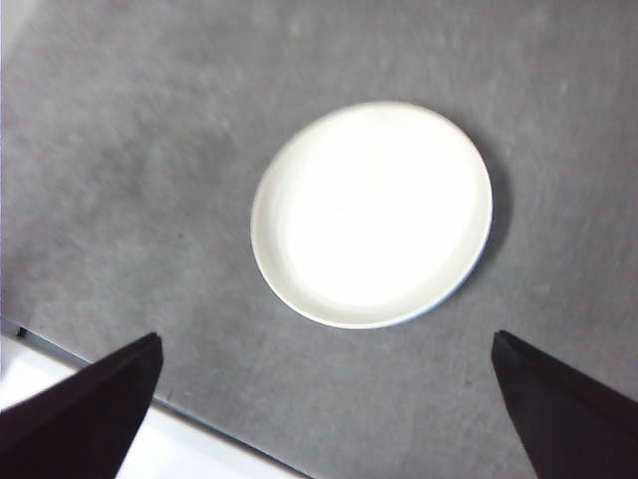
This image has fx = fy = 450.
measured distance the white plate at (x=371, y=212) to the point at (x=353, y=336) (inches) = 4.3
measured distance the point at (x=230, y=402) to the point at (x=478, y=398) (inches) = 8.2
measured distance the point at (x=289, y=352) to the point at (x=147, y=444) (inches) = 6.3
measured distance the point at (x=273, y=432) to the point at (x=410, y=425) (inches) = 4.5
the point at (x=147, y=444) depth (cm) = 41.4
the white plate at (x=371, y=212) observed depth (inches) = 15.7
